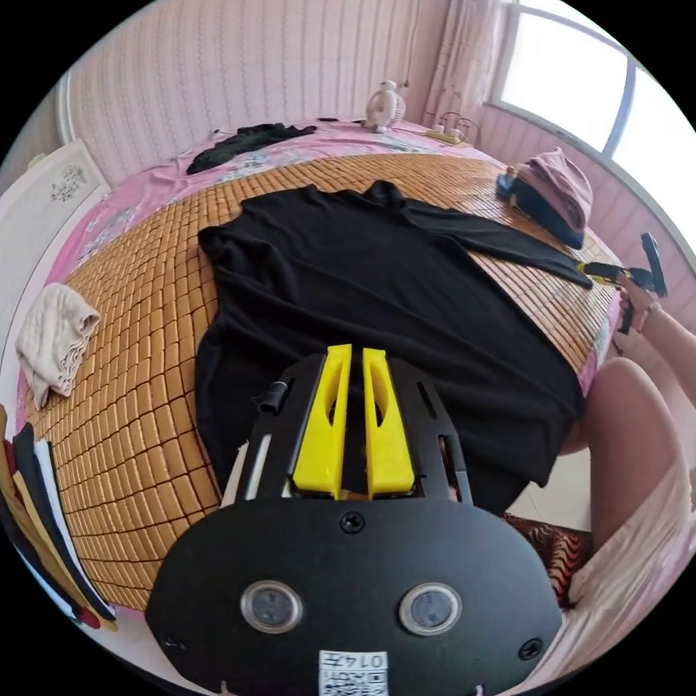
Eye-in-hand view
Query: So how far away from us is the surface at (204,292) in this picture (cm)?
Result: 29.8 cm.
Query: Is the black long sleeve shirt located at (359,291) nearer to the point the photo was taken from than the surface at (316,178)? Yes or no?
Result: Yes.
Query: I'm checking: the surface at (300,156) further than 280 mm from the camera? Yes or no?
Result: Yes.
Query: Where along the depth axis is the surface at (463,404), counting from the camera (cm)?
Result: 22.7 cm.
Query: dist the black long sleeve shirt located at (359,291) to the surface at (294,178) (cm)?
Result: 47.1 cm.
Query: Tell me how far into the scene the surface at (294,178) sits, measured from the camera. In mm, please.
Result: 507 mm.
